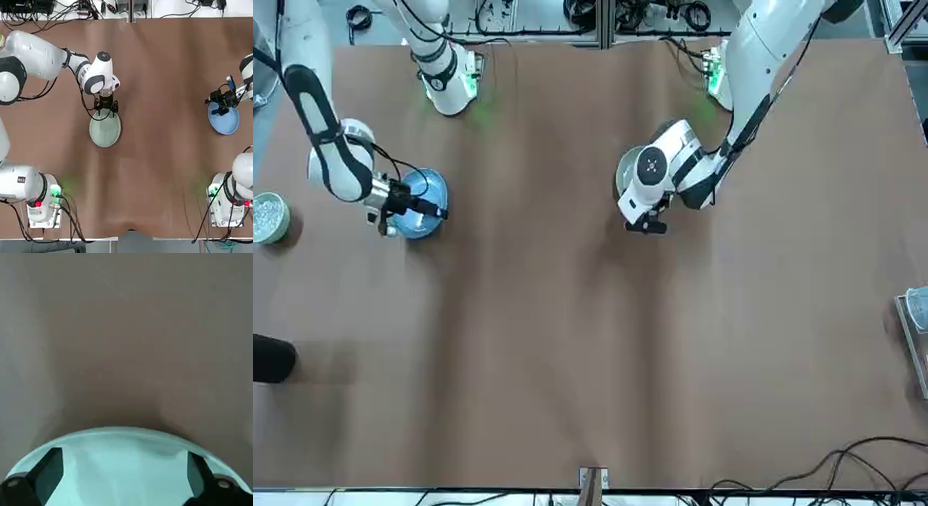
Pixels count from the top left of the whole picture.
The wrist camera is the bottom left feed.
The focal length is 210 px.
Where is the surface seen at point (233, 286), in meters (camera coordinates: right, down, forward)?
(0.056, -0.049, 0.108)

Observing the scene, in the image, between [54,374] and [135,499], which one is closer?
[54,374]

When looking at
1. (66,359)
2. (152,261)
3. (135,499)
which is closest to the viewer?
(152,261)

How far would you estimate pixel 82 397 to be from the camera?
0.476 feet

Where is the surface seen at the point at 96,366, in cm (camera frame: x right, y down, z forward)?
(-1.9, -0.8, 13.5)

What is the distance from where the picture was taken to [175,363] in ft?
0.419

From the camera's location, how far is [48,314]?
12.5 centimetres

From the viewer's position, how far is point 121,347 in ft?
0.418

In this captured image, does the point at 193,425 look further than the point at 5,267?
Yes

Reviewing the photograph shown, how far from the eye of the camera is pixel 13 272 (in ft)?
0.395

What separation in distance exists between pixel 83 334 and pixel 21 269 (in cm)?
4.7

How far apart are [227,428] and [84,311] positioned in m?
0.119

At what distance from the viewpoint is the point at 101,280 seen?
0.116 meters

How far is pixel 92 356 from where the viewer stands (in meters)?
0.132

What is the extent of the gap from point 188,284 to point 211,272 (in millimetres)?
13

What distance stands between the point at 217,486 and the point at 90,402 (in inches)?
3.56

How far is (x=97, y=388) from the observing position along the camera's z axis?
14.1cm
